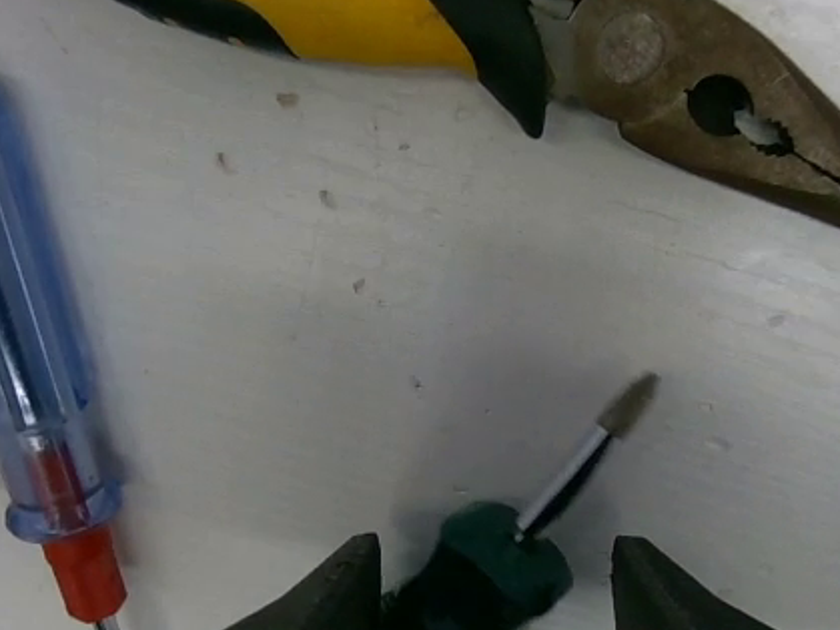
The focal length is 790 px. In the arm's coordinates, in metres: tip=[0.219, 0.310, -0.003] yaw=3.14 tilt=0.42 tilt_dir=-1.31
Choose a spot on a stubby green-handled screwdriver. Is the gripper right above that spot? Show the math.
Stubby green-handled screwdriver: at (456, 622)
Spot straight below the gripper: (492, 560)
Gap right in the picture ≈ -0.003 m
Gap up in the picture ≈ 0.001 m
Picture right, in the arm's axes = (cos(yaw), sin(yaw)) = (cos(3.14), sin(3.14)) = (-1.000, 0.002)
Picture up, in the arm's axes = (-sin(yaw), cos(yaw)) = (-0.002, -1.000)
Move = gap right × picture right + gap up × picture up = -0.003 × (-1.000, 0.002) + 0.001 × (-0.002, -1.000) = (0.003, -0.001) m
New position = tip + move = (0.219, 0.310) + (0.003, -0.001) = (0.222, 0.309) m
Distance to move = √(0.003² + (-0.001)²) = 0.003 m
Lined up (within 0.02 m)? 0.003 < 0.02, so yes
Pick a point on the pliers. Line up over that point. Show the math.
Pliers: at (690, 81)
Spot straight below the gripper: (492, 560)
Gap right in the picture ≈ 0.029 m
Gap up in the picture ≈ 0.082 m
Picture right, in the arm's axes = (cos(yaw), sin(yaw)) = (cos(3.14), sin(3.14)) = (-1.000, 0.002)
Picture up, in the arm's axes = (-sin(yaw), cos(yaw)) = (-0.002, -1.000)
Move = gap right × picture right + gap up × picture up = 0.029 × (-1.000, 0.002) + 0.082 × (-0.002, -1.000) = (-0.029, -0.082) m
New position = tip + move = (0.219, 0.310) + (-0.029, -0.082) = (0.190, 0.228) m
Distance to move = √((-0.029)² + (-0.082)²) = 0.087 m
Lined up before moving (within 0.02 m)? 0.087 ≥ 0.02, so no
